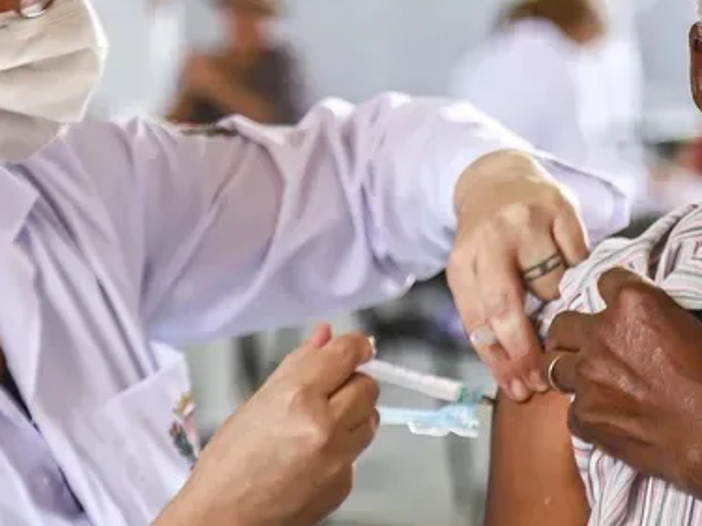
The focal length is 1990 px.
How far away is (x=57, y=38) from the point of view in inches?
71.5

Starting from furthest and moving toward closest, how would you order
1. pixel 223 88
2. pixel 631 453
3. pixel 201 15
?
pixel 201 15 > pixel 223 88 > pixel 631 453

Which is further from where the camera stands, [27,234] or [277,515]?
[27,234]

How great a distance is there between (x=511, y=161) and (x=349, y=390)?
0.37m

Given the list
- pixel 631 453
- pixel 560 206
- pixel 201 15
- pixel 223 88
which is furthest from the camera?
pixel 201 15

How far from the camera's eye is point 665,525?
4.58 ft

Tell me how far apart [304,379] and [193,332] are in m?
0.62

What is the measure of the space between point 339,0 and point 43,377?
8281 millimetres

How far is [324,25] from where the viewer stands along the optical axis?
9.93m

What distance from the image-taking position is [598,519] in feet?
4.70

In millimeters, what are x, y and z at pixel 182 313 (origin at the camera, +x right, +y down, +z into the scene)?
(-179, 53, 2165)

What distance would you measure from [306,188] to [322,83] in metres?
7.75

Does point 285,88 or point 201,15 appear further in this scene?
point 201,15

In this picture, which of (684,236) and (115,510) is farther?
(115,510)

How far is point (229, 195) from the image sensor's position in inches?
82.7

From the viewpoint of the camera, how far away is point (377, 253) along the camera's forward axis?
213 centimetres

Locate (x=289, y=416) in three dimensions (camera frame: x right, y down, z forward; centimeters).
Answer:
(-5, 12, 159)

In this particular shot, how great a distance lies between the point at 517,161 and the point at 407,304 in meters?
4.00

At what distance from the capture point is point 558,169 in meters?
2.02

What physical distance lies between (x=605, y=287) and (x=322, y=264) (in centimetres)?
71

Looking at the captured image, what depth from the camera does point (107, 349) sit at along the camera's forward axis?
6.38 ft

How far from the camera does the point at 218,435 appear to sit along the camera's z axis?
1.61 m

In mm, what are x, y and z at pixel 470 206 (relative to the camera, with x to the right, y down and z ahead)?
(110, -51, 1826)
